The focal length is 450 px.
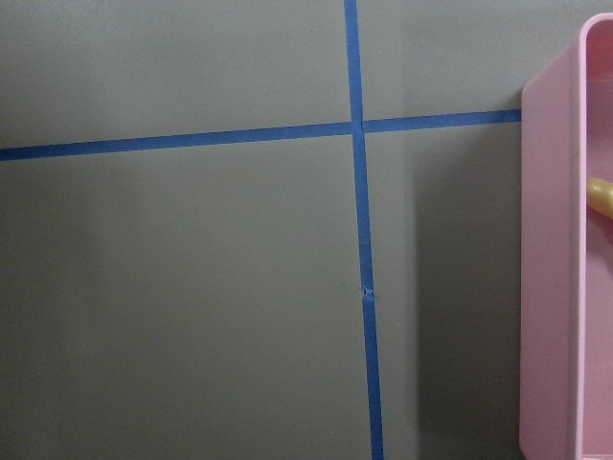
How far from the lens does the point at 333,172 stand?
361 millimetres

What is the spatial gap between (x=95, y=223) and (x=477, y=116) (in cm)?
32.5

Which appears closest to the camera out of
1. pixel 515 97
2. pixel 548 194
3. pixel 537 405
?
pixel 548 194

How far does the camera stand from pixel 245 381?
0.376 meters

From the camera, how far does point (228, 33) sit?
0.359m

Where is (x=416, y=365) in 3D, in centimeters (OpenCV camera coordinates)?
(9.0, 10.9, 36.7)

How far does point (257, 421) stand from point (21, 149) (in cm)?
30.4

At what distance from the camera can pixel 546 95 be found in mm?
296

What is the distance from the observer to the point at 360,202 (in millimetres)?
361

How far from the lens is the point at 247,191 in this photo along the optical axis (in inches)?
14.41

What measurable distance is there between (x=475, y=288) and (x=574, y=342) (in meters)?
0.104

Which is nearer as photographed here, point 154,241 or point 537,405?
point 537,405

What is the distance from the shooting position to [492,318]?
0.361m

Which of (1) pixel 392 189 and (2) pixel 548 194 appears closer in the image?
(2) pixel 548 194

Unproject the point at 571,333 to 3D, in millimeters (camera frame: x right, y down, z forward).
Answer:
(157, 59, 263)

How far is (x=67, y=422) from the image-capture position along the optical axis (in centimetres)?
38.8

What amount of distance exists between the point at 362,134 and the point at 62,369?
12.77 inches

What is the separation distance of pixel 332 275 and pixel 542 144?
7.10 inches

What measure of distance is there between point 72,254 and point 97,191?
0.192ft

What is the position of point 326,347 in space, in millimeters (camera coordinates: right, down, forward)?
(16, 95, 370)

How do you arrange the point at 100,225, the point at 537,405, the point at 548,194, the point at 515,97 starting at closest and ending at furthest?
the point at 548,194, the point at 537,405, the point at 515,97, the point at 100,225

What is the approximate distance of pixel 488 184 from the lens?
35.4 centimetres

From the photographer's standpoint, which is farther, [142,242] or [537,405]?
[142,242]
